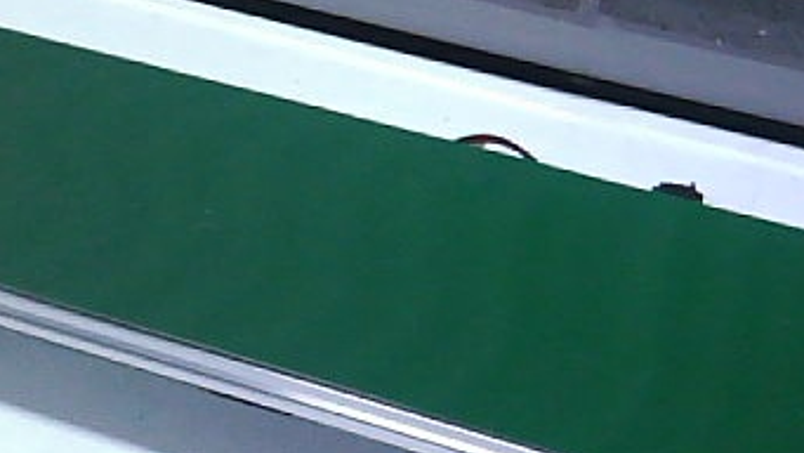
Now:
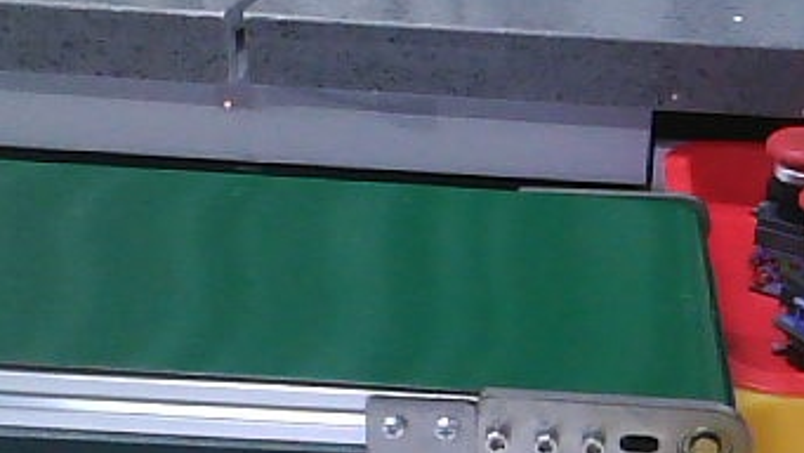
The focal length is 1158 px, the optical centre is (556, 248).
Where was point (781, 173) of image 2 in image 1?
out of view
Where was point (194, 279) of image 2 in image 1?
[538, 319]
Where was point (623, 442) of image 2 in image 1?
out of view
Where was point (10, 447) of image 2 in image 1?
hidden
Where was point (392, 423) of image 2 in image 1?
out of view
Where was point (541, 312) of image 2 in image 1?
out of view
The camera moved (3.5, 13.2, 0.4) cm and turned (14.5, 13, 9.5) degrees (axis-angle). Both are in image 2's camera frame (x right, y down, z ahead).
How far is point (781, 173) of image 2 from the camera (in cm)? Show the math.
Match in image 1: out of view, so can't triangulate
Depth ≈ 52.3 cm
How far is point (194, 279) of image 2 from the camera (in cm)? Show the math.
Match in image 1: (538, 319)
Lens distortion: small
Without the rotation = (538, 319) rotated by (-14.5, -13, -9.5) degrees = (301, 656)
Parallax in y = 656 − 279 = 377 px
Pixels from centre = 656 − 248 = 408 px
Depth = (focal length × move down − pixels from centre × move ahead) / parallax = (1158 × 13.2 − 408 × 0.4) / 377 = (15285.6 − 163.2) / 377 = 15122.4 / 377 = 40.1 cm
